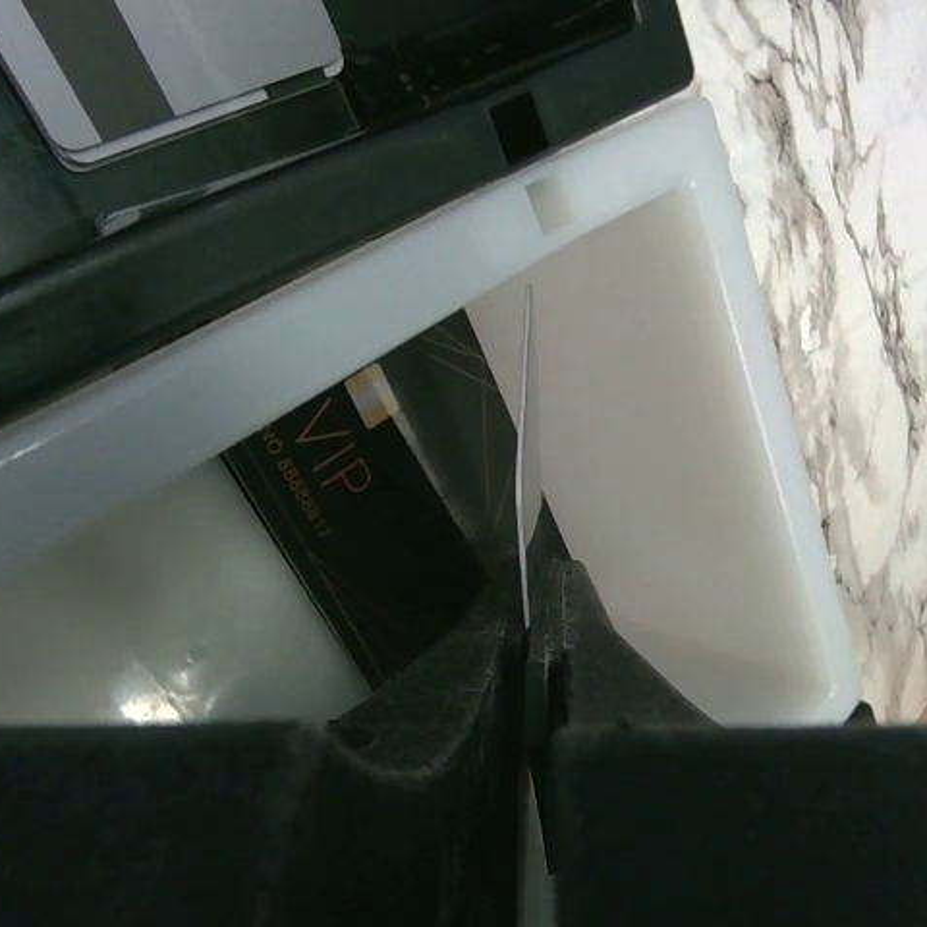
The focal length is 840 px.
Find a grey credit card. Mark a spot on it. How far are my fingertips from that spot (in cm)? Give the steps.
Where the fingertips would meet: at (541, 572), depth ≈ 14.9 cm
Grey credit card: at (132, 68), depth ≈ 13.5 cm
Ahead = object depth - fingertip depth = 13.5 - 14.9 = -1.4 cm
Right of the fingertips ≈ -6.6 cm
Down from the fingertips ≈ -8.4 cm
Total distance = √(ahead² + right² + down²) = √((-1.4)² + (-6.6)² + (-8.4)²) = 10.8 cm
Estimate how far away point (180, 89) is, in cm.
14.0
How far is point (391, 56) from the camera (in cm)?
15.2
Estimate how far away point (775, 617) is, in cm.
16.0
